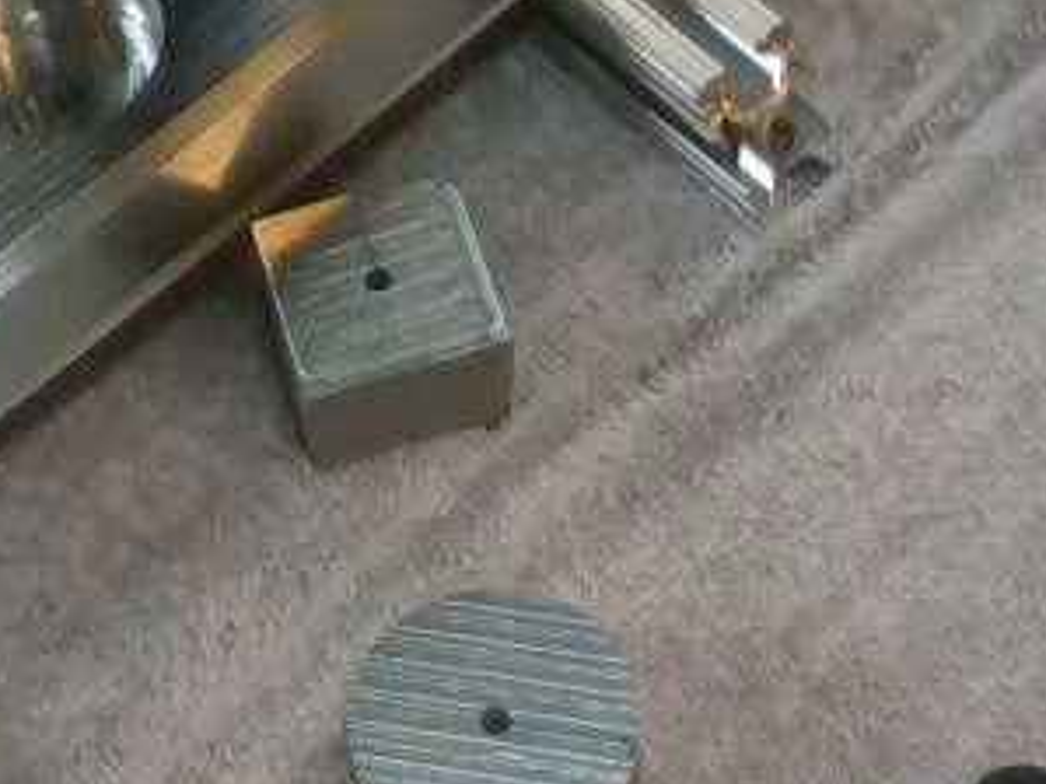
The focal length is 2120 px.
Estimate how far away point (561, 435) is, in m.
0.405
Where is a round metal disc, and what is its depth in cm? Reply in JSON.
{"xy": [495, 705], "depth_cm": 35.7}
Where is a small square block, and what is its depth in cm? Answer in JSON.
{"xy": [386, 302], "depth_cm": 38.8}
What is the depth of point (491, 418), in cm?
40.6
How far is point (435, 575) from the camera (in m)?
0.398
